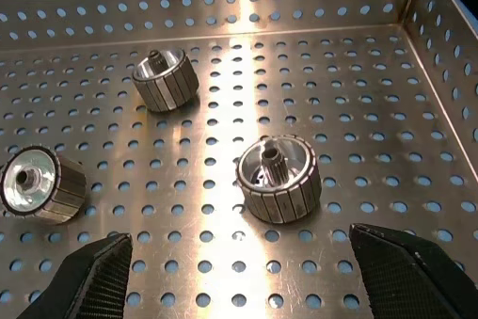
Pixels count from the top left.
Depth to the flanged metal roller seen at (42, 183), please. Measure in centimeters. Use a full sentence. The estimated depth of the flanged metal roller seen at (42, 183) from the camera is 18.5 cm.
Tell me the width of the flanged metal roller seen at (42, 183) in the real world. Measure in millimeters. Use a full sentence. A grasp on the flanged metal roller seen at (42, 183) requires a jaw opening of about 43 mm.
